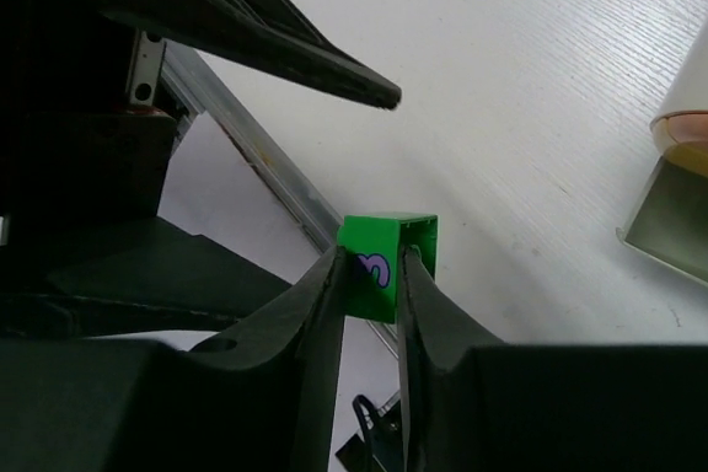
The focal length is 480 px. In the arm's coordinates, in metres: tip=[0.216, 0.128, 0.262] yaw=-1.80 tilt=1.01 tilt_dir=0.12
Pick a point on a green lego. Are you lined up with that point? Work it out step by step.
Green lego: at (375, 239)
Spot straight below the gripper: (418, 250)
Error right in the picture ≈ 0.003 m
Error up in the picture ≈ 0.006 m
Picture right, in the arm's axes = (cos(yaw), sin(yaw)) = (cos(-1.80), sin(-1.80)) = (-0.227, -0.974)
Picture up, in the arm's axes = (-sin(yaw), cos(yaw)) = (0.974, -0.227)
Move = error right · picture right + error up · picture up = 0.003 · (-0.227, -0.974) + 0.006 · (0.974, -0.227) = (0.005, -0.004) m
Goal = tip + move = (0.216, 0.128) + (0.005, -0.004) = (0.221, 0.124) m
Length of the move = √(0.005² + (-0.004)²) = 0.006 m
Lined up (within 0.02 m)? 0.006 < 0.02, so yes
